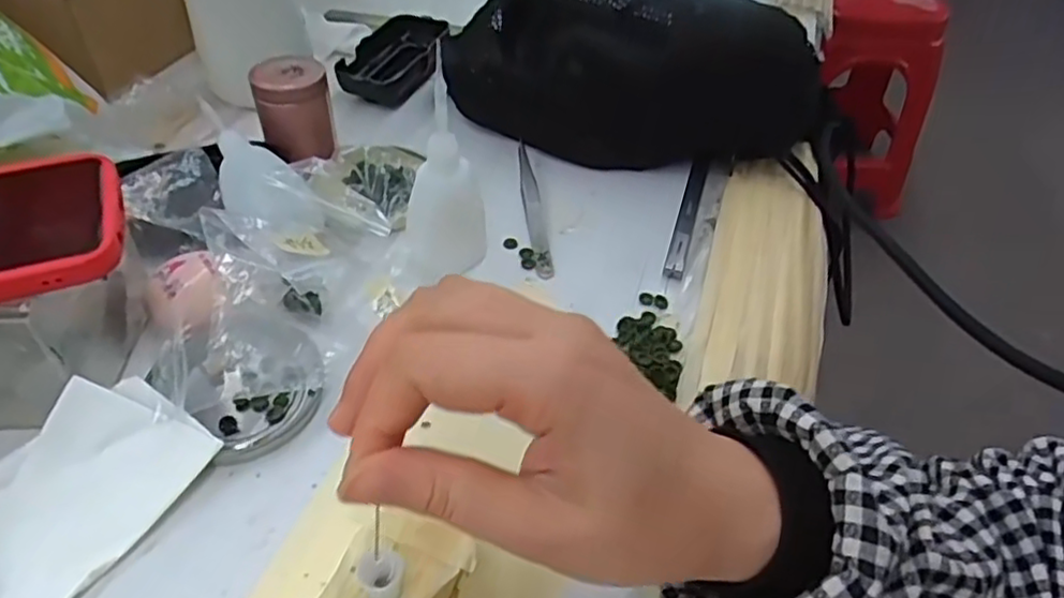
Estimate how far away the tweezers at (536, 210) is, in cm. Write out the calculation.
Edge pixels: (520, 141), (547, 279)
Real size across the line of sight ≈ 8.8 cm
Size in the image = √((547 − 520)² + (279 − 141)²) = 141 px
Focal length ≈ 700 px
Distance from the camera = focal length × real size / size in the image = 700 × 8.8 / 141 = 43.7 cm
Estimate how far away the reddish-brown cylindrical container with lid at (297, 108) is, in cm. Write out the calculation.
Edge pixels: (284, 56), (300, 161)
Real size across the line of sight ≈ 6.6 cm
Size in the image = √((300 − 284)² + (161 − 56)²) = 106 px
Distance from the camera = focal length × real size / size in the image = 700 × 6.6 / 106 = 43.6 cm
